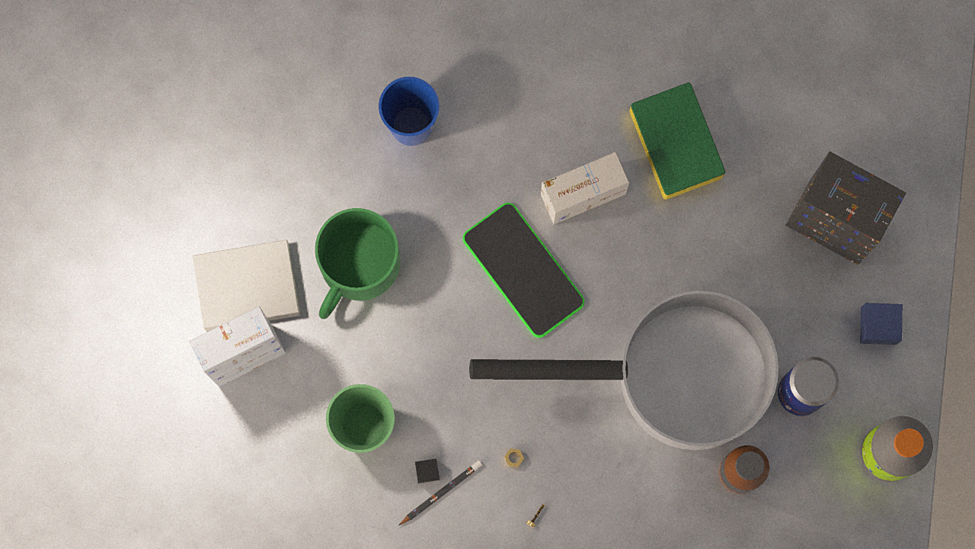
Operator: Compute the depth of the spot at pixel x=647, y=216 in camera coordinates. Give it in centimetres. Answer in JSON.
Robot: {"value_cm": 314}
Operator: Compute the depth of the spot at pixel x=238, y=361 in camera coordinates. Give it in centimetres. Answer in JSON.
Robot: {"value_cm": 300}
Operator: Compute the depth of the cup @ x=359, y=418 in camera coordinates. Give it in centimetres. Answer in JSON.
Robot: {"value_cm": 310}
Operator: Compute the depth of the box @ x=246, y=283 in camera coordinates. Give it in centimetres. Answer in JSON.
Robot: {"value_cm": 310}
Operator: Compute the depth of the phone @ x=523, y=270 in camera coordinates. Give it in centimetres. Answer in JSON.
Robot: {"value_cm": 312}
